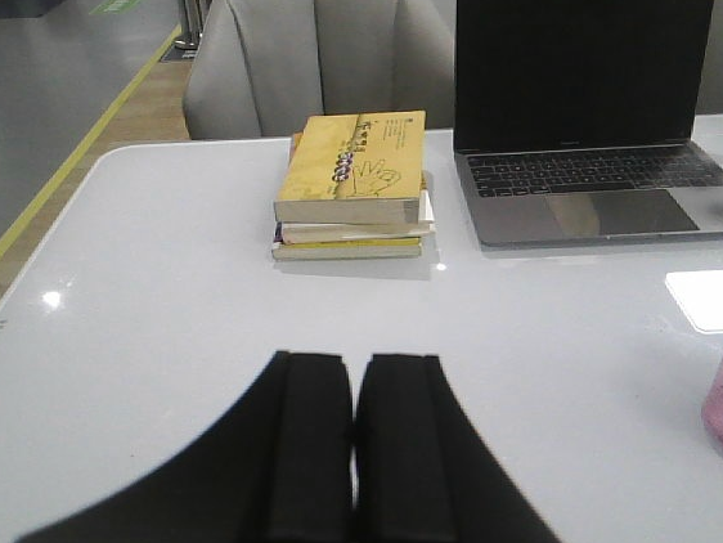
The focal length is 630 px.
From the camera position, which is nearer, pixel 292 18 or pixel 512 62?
pixel 512 62

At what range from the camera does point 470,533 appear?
7.2 cm

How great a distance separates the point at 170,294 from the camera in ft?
2.012

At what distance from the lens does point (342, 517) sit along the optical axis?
2.96 inches

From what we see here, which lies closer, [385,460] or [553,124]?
[385,460]

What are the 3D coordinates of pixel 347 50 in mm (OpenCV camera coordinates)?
(-24, -386, 1096)

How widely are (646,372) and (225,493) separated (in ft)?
1.629

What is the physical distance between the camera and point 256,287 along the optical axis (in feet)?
2.018

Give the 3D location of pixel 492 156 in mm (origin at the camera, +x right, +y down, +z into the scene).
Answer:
(165, -145, 794)

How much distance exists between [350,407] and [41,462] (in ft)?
1.456

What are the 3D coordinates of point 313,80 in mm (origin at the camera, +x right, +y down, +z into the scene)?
(-86, -340, 1114)

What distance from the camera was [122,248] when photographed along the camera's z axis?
2.224ft

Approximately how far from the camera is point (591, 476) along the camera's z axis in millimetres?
434

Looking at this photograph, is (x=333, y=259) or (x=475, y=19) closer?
(x=333, y=259)

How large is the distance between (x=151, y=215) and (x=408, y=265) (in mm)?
313

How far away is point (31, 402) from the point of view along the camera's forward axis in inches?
19.99

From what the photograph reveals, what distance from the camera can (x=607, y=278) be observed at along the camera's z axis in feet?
1.971

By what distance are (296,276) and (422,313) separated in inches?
5.35

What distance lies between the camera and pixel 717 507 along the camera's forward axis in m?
0.412

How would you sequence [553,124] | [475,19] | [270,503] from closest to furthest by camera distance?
[270,503] → [475,19] → [553,124]

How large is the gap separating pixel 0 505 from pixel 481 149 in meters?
0.629

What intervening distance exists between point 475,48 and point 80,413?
57.5 cm

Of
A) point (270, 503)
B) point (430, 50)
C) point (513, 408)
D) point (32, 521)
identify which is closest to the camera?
point (270, 503)
